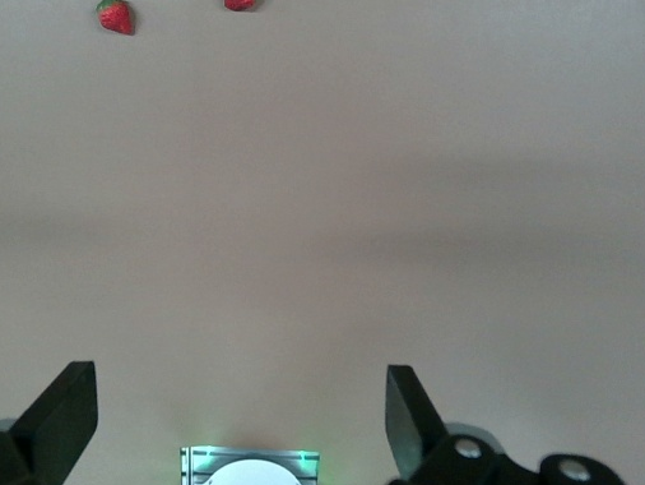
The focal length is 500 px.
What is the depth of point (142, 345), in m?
0.643
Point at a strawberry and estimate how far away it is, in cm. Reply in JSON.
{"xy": [112, 9], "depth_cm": 49.1}
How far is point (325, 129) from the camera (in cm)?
55.4
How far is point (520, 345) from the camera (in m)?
0.641
